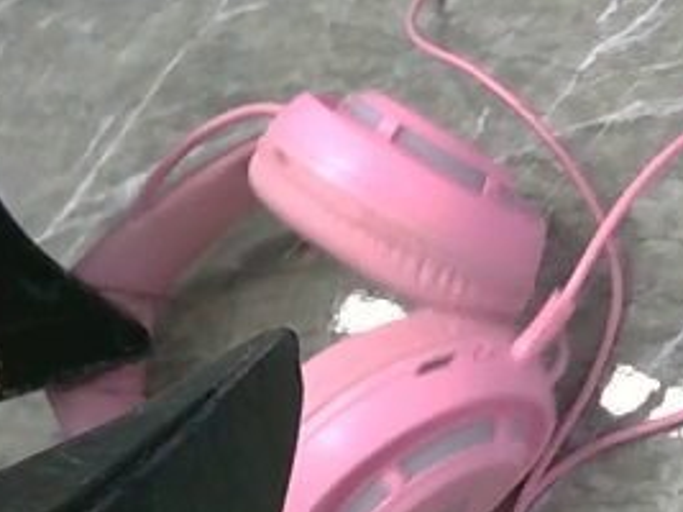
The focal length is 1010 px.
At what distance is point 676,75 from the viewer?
0.387 m

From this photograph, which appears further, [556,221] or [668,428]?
[556,221]

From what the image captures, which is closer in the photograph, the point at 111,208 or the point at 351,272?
the point at 351,272

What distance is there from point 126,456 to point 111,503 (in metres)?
0.010

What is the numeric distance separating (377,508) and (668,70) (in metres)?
0.210

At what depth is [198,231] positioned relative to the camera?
1.415 feet

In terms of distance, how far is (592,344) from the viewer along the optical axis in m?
0.368

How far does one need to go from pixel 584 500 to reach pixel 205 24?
1.004 feet

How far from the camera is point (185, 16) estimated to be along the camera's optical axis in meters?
0.531

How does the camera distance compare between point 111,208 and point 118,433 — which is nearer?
point 118,433

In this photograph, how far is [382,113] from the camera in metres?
0.318

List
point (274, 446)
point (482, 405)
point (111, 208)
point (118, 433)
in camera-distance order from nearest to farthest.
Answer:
point (118, 433)
point (274, 446)
point (482, 405)
point (111, 208)

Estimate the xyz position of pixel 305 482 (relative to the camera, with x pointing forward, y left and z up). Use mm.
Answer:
(300, 9, -66)

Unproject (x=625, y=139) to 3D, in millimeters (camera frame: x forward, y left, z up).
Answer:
(389, -113, 46)

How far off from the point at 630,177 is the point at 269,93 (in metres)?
0.184

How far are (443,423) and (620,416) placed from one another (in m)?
0.090

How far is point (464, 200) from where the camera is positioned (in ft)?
0.998

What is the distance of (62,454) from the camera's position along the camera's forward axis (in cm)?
10.6

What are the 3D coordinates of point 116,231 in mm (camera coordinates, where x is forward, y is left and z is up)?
(433, 89, 10)

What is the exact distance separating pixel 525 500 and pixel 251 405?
0.810ft

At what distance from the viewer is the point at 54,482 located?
0.097 metres

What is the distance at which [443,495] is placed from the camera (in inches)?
12.29

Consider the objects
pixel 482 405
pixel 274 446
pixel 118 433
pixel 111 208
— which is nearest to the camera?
pixel 118 433
